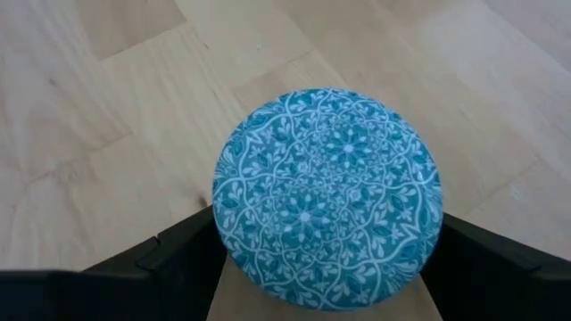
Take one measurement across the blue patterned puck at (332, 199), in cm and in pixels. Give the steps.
Actual span ≈ 5.7 cm
Endpoints: (212, 199), (442, 199)
Apparent span = 442 - 212 = 230 px
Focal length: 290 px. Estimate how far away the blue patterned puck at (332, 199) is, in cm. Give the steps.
Depth = focal length * actual span / apparent span = 290 * 5.7 / 230 = 7.2 cm
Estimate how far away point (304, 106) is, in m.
0.08
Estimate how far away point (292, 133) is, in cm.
7.5
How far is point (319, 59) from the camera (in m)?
0.14
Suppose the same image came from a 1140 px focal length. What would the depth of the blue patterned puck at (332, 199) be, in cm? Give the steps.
Depth = focal length * actual span / apparent span = 1140 * 5.7 / 230 = 28.3 cm
